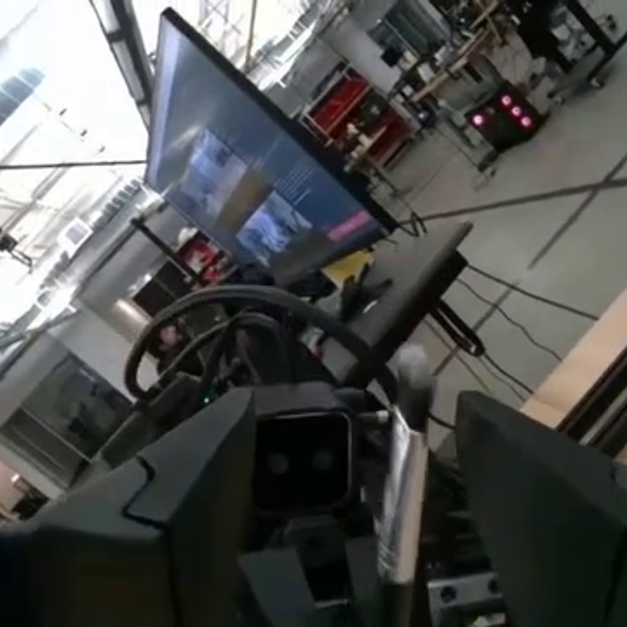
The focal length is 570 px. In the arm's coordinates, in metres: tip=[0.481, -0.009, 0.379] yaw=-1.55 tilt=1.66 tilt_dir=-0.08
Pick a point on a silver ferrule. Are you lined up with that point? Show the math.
Silver ferrule: pixel (399, 471)
Where the gripper would land if lowered vertically: (398, 448)
Gap right in the picture ~ -0.003 m
Gap up in the picture ~ 0.000 m
Picture right, in the arm's axes = (cos(yaw), sin(yaw)) = (cos(-1.55), sin(-1.55)) = (0.021, -1.000)
Picture up, in the arm's axes = (-sin(yaw), cos(yaw)) = (1.000, 0.021)
Move = gap right * picture right + gap up * picture up = -0.003 * (0.021, -1.000) + 0.000 * (1.000, 0.021) = (0.000, 0.003) m
New position = tip + move = (0.481, -0.009) + (0.000, 0.003) = (0.481, -0.006) m
Length of the move = sqrt(0.000**2 + 0.003**2) = 0.003 m
Lined up (within 0.02 m)? 0.003 < 0.02, so yes
